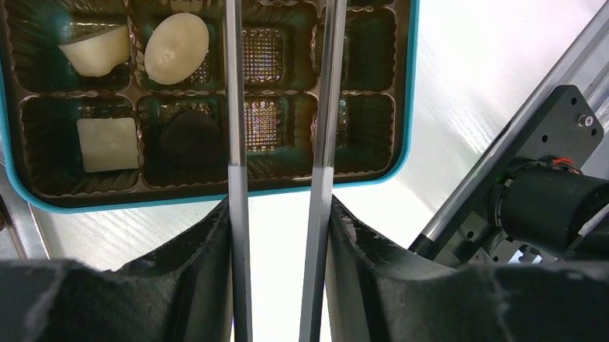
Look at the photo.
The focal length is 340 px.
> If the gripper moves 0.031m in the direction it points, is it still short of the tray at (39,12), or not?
Yes.
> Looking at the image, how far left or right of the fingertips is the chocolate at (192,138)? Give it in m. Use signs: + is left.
0.048
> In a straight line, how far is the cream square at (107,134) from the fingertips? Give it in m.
0.096
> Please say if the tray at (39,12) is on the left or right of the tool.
left
